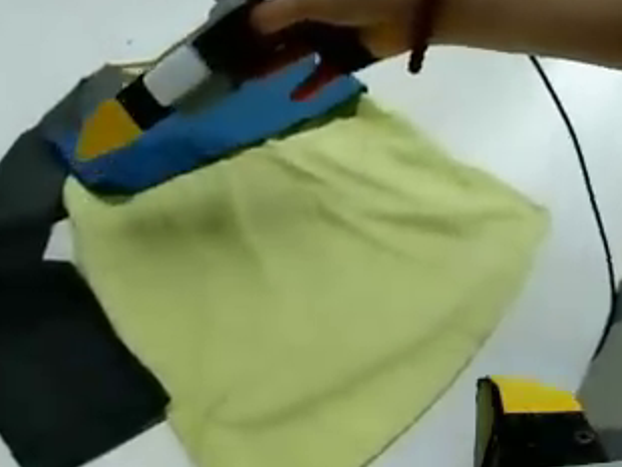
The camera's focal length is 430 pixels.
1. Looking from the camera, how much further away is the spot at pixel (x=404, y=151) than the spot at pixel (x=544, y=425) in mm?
317 mm
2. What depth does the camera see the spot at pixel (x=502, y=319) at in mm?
289 mm
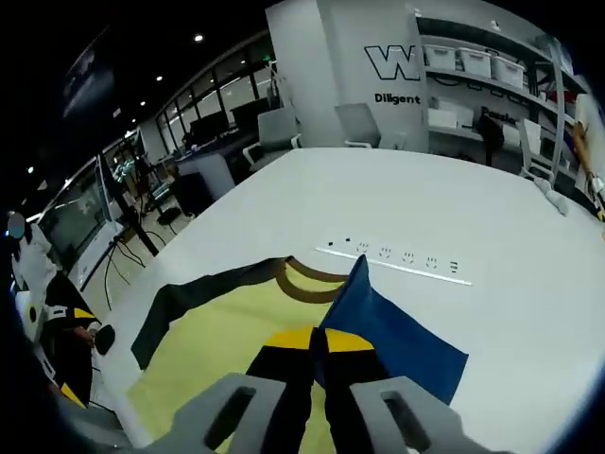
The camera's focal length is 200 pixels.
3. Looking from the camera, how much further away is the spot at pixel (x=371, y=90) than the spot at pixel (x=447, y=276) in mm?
1538 mm
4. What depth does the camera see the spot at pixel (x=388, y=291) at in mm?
275 mm
